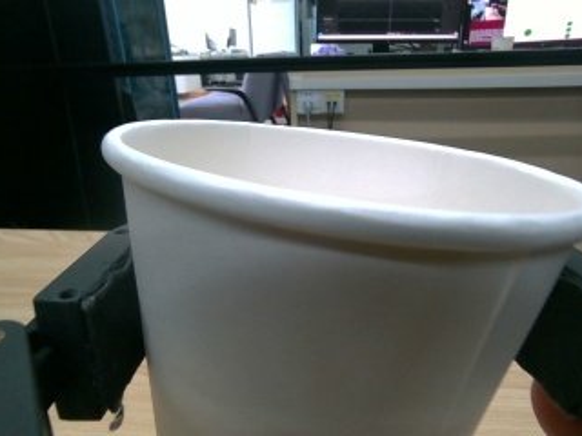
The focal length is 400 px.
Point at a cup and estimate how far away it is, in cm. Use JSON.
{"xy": [341, 300], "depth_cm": 4.7}
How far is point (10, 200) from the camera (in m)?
1.35
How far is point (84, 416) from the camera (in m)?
0.07
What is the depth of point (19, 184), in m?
1.33
